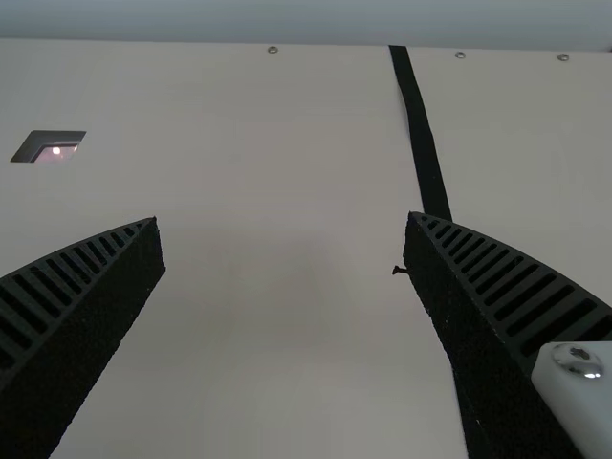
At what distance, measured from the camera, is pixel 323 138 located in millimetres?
406

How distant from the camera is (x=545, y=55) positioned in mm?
509

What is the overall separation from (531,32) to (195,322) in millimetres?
599

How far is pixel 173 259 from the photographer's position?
31.6 centimetres

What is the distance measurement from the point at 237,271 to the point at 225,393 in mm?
95

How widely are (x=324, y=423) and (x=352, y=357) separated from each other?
48 mm

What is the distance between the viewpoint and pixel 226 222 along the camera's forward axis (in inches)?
13.34

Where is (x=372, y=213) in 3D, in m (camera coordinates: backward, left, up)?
(-0.344, -0.060, 0.014)

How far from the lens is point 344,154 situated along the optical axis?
39.1 centimetres

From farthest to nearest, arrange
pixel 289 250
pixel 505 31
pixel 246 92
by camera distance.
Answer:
pixel 505 31 → pixel 246 92 → pixel 289 250

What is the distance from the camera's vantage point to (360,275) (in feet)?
1.004

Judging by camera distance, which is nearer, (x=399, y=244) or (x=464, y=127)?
(x=399, y=244)

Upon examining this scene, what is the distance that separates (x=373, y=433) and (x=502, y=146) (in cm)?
31.9

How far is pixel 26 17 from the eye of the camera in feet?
1.817

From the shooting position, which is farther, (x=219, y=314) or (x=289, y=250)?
(x=289, y=250)

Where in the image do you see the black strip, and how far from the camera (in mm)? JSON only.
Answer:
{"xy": [426, 142], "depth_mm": 401}

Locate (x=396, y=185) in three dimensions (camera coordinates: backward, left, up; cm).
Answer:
(-36.6, -8.7, 4.3)

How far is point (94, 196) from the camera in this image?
0.358 meters
